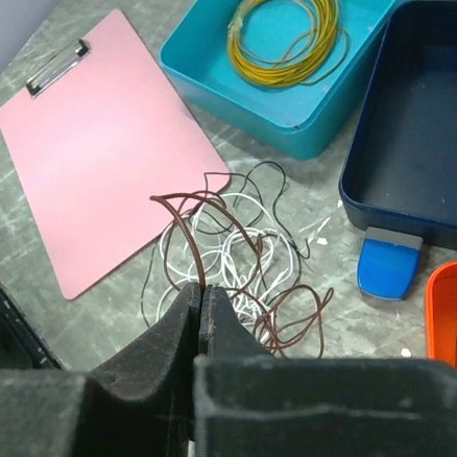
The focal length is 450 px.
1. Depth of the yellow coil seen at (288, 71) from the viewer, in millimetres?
443 mm.
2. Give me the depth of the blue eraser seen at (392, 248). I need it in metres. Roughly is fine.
0.35 m.
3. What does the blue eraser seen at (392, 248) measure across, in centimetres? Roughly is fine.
4 cm.
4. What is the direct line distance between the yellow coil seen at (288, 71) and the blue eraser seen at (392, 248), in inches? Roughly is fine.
8 in.
